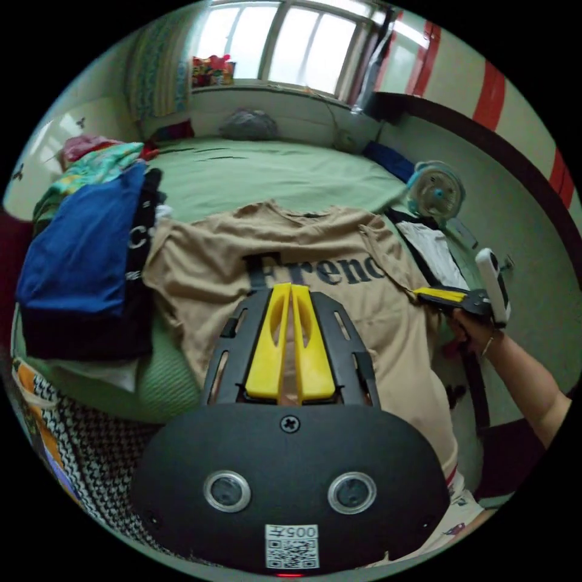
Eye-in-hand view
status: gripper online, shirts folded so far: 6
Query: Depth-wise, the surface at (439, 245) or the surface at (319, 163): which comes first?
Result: the surface at (439, 245)
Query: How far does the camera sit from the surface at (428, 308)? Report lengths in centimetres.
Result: about 33 centimetres
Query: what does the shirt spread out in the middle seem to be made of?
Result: it looks like soft knit fabric, probably cotton.
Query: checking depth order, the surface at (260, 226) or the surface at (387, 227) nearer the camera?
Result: the surface at (260, 226)
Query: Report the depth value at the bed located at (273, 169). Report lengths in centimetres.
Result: about 57 centimetres
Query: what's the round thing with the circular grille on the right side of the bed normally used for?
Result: blowing air to cool people
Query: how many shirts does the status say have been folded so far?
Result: 6 shirts
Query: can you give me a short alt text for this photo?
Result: a fisheye view of grippers handling a tan shirt laid out on a bed, with piles of clothes beside it.
